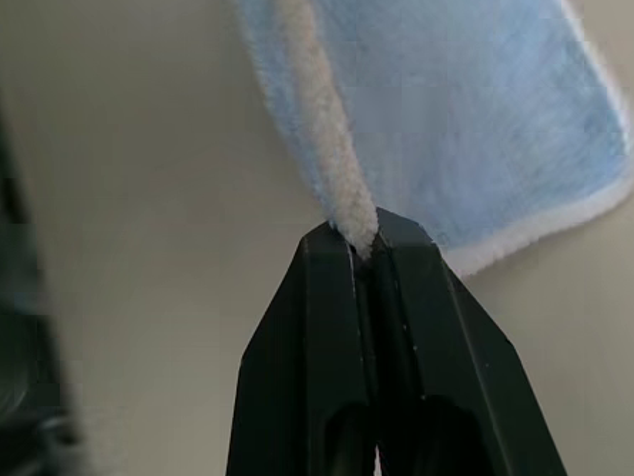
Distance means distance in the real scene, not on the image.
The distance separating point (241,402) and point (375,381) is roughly 0.015 m.
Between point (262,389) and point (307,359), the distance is 0.006 m.
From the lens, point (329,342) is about 0.064 m away.
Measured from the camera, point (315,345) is 0.064 m away.
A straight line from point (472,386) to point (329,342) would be 0.016 m long.
